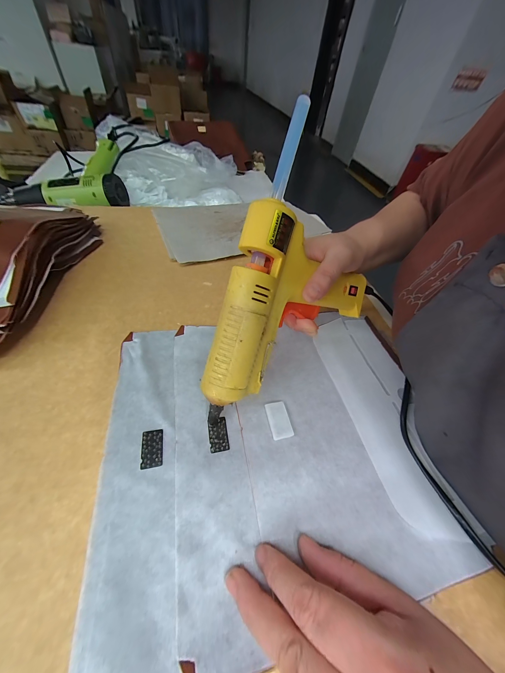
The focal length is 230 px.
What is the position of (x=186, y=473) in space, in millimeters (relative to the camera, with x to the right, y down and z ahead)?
(-52, 107, 181)

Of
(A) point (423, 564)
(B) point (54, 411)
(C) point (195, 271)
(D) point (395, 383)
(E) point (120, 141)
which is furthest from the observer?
(E) point (120, 141)

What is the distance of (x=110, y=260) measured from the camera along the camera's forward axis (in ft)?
1.153

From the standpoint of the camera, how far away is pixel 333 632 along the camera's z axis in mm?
105

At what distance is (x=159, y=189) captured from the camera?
0.559m

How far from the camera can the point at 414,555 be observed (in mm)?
161

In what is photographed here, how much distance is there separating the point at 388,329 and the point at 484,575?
0.758 feet

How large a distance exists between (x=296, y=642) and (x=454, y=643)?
0.253 feet

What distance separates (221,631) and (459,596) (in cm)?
15.5

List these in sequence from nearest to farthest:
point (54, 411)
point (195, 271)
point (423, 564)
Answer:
point (423, 564), point (54, 411), point (195, 271)

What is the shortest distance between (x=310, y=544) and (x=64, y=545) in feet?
0.526

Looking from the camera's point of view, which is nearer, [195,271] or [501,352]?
[501,352]

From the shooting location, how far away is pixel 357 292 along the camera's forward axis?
254 mm

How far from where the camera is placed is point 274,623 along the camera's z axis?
120 millimetres

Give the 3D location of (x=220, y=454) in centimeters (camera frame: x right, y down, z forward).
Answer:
(-2.7, 9.8, 19.3)

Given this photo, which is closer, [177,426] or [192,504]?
[192,504]

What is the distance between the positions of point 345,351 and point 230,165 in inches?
25.90

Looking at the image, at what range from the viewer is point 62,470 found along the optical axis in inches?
6.96

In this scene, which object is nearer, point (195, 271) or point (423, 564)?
point (423, 564)

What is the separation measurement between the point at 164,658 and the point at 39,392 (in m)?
0.214

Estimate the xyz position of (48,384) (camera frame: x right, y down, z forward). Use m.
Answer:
(-0.195, 0.046, 0.222)

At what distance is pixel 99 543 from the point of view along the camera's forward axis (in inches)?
5.98

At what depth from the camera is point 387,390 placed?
245 mm
